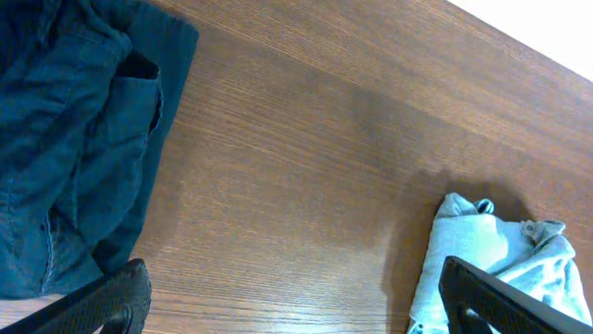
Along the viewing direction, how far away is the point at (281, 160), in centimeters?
30.3 centimeters
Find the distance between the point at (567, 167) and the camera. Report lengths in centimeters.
43.9 centimeters
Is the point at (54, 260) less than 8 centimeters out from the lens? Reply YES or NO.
NO
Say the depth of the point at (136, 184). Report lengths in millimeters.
221 millimeters
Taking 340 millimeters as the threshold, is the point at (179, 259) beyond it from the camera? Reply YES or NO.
NO
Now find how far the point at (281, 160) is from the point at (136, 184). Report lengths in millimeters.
133 millimeters
